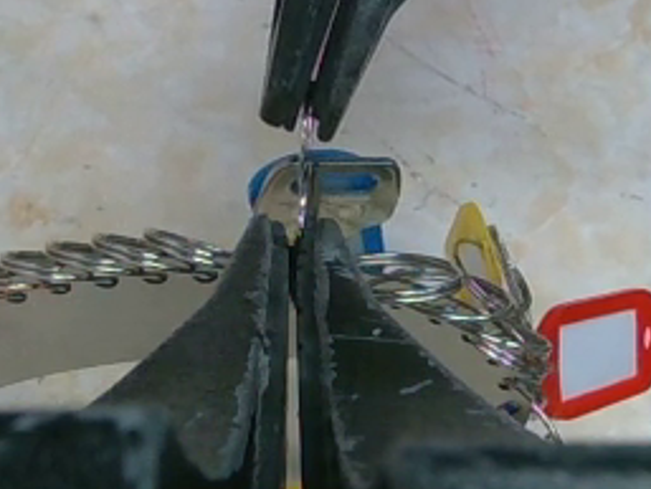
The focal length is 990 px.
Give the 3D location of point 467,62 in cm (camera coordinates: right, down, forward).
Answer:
(4.7, -6.1, 32.6)

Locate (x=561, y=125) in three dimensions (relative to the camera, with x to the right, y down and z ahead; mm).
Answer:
(74, -38, 312)

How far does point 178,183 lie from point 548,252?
111 millimetres

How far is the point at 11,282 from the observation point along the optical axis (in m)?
0.158

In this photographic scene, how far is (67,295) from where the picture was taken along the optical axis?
159 mm

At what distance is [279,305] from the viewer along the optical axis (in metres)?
0.113

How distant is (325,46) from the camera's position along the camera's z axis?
146 mm

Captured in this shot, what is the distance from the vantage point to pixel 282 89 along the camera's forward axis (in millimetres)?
146

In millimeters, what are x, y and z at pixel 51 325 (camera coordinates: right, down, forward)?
(-45, 13, 163)

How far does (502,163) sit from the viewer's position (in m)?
0.304

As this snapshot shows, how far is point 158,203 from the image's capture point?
11.67 inches

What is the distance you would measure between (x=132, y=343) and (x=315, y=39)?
0.201 feet

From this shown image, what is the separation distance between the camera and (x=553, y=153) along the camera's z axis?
0.306 meters

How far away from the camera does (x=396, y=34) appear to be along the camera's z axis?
33.4 cm

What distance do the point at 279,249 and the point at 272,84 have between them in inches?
1.12
